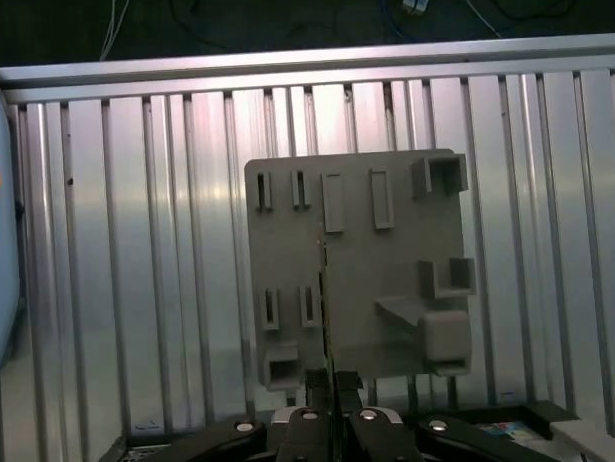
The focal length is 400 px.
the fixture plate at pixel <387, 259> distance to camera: 0.381 m
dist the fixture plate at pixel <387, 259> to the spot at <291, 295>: 0.098 m
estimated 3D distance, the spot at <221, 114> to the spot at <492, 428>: 0.390 m
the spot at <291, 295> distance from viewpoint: 0.376 m
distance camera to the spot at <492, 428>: 0.355 m
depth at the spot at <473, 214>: 0.395 m
